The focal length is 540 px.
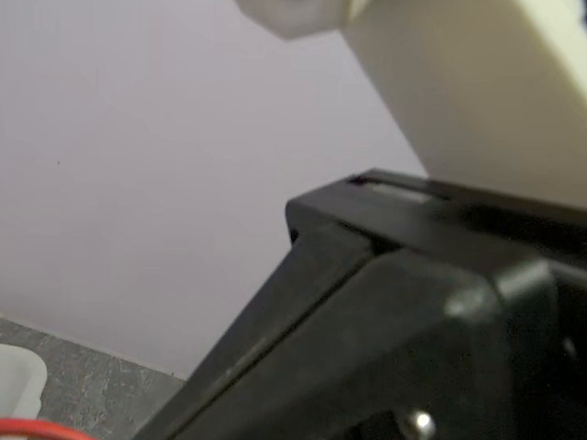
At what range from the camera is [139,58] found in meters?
0.591

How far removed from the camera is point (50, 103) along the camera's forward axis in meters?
0.616

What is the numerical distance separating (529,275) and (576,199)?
0.022 meters

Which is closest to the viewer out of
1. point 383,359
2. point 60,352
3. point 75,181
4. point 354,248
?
point 383,359

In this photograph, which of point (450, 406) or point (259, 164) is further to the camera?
point (259, 164)

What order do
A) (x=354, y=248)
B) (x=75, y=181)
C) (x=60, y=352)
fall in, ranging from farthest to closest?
(x=75, y=181) → (x=60, y=352) → (x=354, y=248)

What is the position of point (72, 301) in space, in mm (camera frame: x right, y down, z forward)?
(-294, 100, 673)

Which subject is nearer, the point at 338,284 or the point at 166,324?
the point at 338,284

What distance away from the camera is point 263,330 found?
0.101 m

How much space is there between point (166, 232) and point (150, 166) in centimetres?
7.5

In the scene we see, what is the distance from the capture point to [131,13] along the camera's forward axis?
0.582 m

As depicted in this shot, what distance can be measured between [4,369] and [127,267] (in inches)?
10.41

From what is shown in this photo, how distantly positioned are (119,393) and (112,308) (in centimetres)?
14.5

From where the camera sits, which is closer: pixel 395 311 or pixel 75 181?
pixel 395 311

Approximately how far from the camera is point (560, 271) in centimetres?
9.2

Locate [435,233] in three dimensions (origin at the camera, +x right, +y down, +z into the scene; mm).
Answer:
(23, 3, 103)

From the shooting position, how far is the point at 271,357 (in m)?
0.094

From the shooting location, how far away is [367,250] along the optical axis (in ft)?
0.349

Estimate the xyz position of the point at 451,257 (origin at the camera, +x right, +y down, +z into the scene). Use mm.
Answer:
(24, 6, 93)

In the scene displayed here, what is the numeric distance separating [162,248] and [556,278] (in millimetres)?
580

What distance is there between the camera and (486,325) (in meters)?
0.083

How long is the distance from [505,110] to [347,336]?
0.136ft

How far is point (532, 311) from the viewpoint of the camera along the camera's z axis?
0.284 ft
